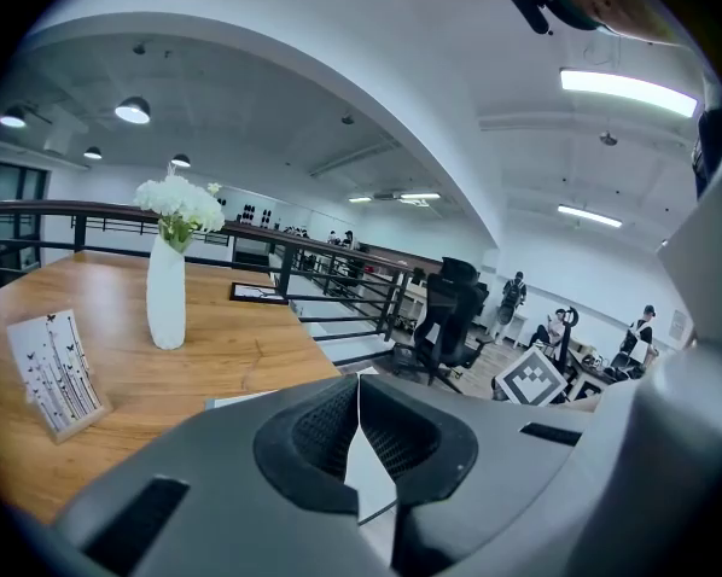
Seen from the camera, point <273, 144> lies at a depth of 384.4 centimetres.
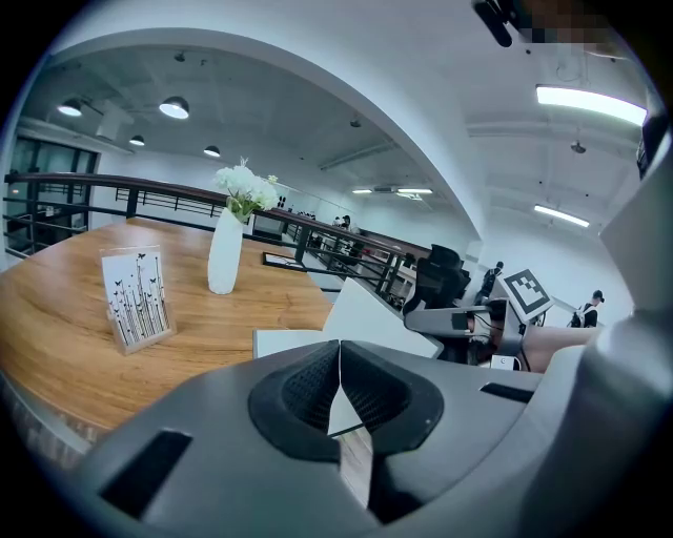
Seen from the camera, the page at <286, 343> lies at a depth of 28.3 centimetres.
